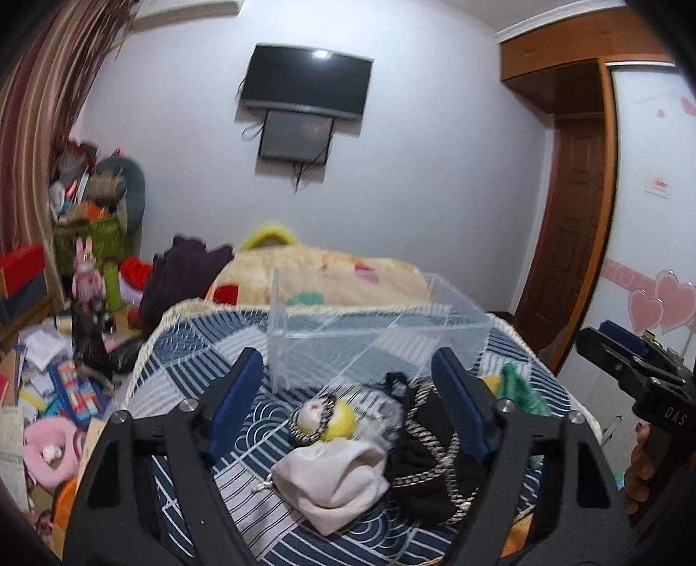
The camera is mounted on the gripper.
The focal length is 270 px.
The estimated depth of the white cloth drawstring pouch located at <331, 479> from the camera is 0.12 metres.
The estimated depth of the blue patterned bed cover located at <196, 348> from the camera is 0.29 metres.
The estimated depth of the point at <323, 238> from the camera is 1.64 metres.
